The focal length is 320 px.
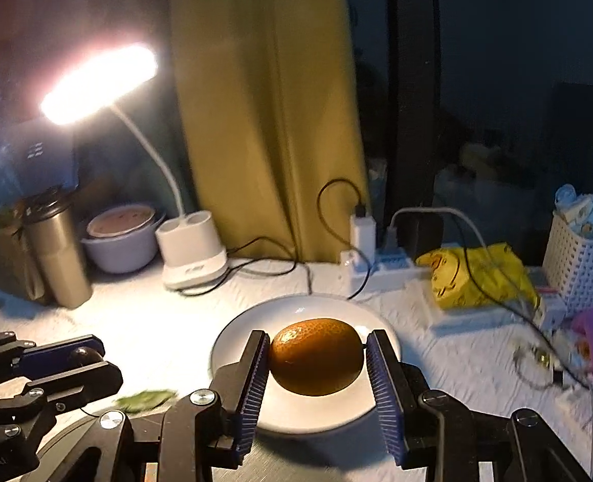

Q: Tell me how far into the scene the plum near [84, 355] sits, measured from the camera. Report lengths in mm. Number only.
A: 138
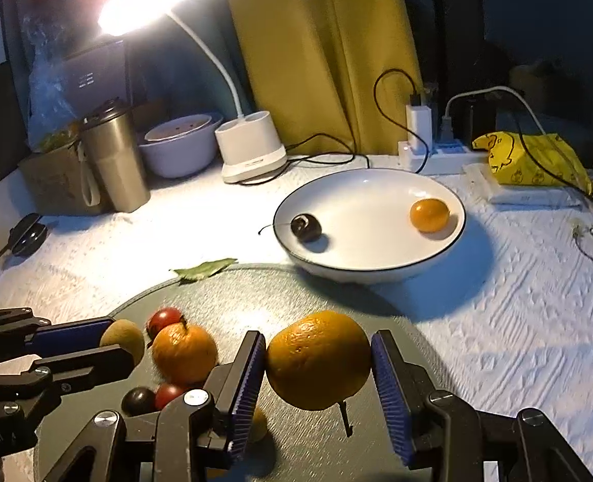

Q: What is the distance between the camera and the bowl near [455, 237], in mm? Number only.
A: 225
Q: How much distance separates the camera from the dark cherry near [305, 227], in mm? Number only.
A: 282
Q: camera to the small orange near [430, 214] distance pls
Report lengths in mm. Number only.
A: 261
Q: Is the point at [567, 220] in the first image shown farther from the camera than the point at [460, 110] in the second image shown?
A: no
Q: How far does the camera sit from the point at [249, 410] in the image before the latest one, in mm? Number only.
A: 80
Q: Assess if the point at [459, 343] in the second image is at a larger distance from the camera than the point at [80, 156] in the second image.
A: no
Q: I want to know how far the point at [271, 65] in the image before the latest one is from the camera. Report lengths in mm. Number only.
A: 352
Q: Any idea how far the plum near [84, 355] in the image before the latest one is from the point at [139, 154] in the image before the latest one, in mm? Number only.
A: 454
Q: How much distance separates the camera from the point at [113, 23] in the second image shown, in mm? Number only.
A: 273
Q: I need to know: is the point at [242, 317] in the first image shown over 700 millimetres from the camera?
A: no
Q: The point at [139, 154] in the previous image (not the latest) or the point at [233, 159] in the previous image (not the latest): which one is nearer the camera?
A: point at [233, 159] in the previous image (not the latest)
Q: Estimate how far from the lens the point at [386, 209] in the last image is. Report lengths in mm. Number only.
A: 319
